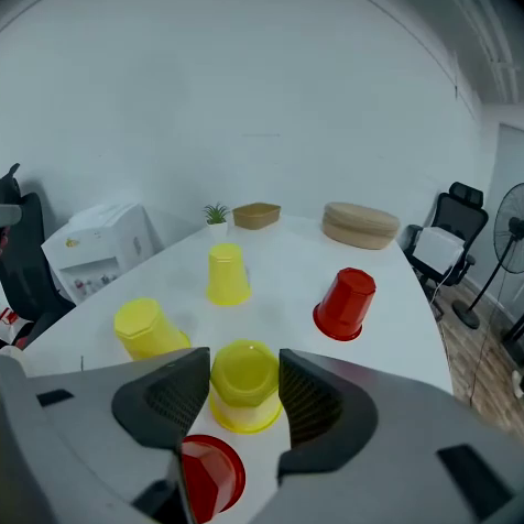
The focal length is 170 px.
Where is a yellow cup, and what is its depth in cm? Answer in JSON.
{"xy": [229, 287], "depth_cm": 24.0}
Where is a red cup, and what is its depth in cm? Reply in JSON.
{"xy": [339, 315], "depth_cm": 18.4}
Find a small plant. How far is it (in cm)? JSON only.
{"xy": [217, 211], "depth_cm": 43.3}
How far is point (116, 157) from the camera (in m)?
0.483
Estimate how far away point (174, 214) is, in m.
0.676
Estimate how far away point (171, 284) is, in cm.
29.6
